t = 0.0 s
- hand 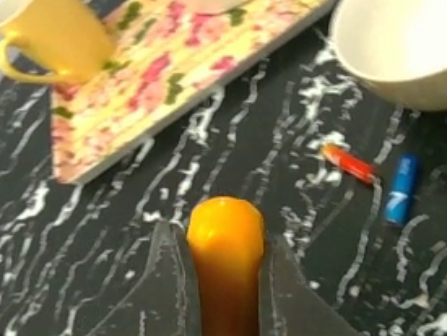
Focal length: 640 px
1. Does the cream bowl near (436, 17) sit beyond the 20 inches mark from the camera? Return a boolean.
false
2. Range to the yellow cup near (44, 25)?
23.5 inches
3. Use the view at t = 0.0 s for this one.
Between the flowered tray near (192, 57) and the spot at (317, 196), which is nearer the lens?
the spot at (317, 196)
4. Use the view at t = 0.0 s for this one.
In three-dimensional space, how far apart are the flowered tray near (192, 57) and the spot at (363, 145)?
8.5 inches
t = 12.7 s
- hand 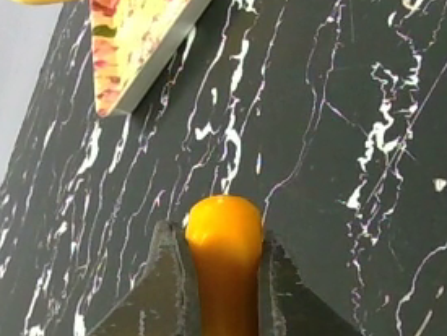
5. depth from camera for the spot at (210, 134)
13.0 inches
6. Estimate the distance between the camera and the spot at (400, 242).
8.0 inches
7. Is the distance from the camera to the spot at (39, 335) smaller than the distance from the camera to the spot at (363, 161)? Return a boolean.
false
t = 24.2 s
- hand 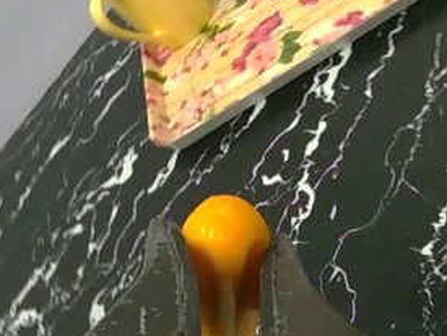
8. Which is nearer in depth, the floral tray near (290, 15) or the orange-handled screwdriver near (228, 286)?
the orange-handled screwdriver
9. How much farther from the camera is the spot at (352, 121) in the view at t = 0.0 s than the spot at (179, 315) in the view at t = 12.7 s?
12.8 inches
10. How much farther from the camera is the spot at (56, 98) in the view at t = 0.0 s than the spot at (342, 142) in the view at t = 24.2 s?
9.7 inches
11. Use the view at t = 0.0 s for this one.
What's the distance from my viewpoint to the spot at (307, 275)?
14.7 inches
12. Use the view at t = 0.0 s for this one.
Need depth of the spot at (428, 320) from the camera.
12.5 inches
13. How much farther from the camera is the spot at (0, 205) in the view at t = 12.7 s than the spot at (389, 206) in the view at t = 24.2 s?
11.8 inches
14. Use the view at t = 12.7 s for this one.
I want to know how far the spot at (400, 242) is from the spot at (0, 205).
20.8 inches
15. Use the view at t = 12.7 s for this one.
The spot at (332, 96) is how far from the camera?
10.1 inches
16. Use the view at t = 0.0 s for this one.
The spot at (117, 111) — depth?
23.3 inches
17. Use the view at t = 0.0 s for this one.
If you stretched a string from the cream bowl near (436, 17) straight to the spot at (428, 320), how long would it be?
7.1 inches
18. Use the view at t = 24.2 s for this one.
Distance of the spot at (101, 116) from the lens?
24.4 inches
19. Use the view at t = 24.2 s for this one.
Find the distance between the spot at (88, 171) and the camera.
22.4 inches
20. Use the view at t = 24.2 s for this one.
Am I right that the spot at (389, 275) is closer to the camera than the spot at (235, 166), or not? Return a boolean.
true
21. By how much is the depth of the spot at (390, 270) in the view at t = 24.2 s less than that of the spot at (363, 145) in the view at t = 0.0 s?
3.1 inches
